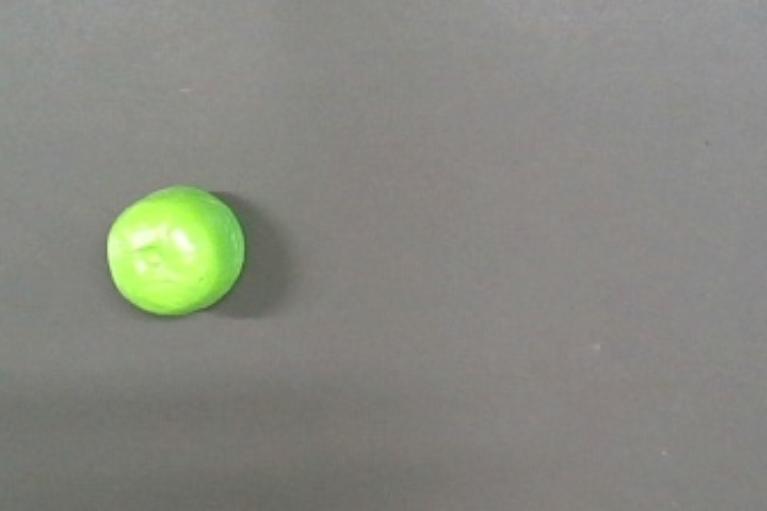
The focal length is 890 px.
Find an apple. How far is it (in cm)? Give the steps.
Pixel: (179, 252)
Endpoints: (109, 274), (243, 229)
Apparent size = sqrt((243 - 109)^2 + (274 - 229)^2) = 141 px
Physical size ≈ 8.3 cm
Depth = focal length * physical size / apparent size = 890 * 8.3 / 141 = 52.4 cm
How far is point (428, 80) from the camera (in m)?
0.541
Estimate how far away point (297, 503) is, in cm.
60.3
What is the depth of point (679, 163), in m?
0.546
